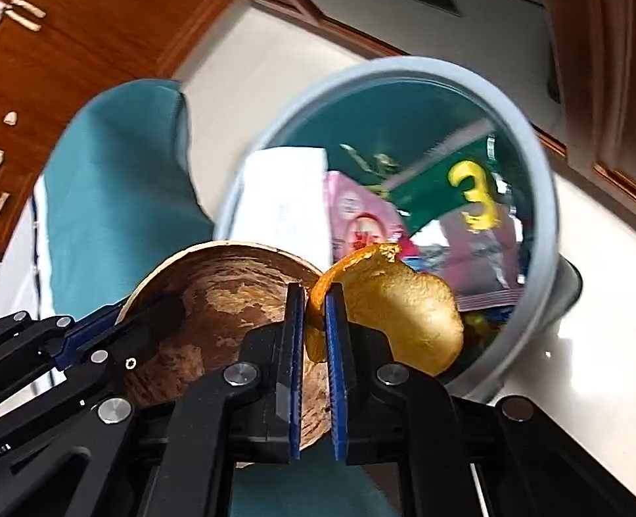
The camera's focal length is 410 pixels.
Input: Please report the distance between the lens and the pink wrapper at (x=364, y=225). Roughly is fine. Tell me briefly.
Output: Approximately 302 mm.
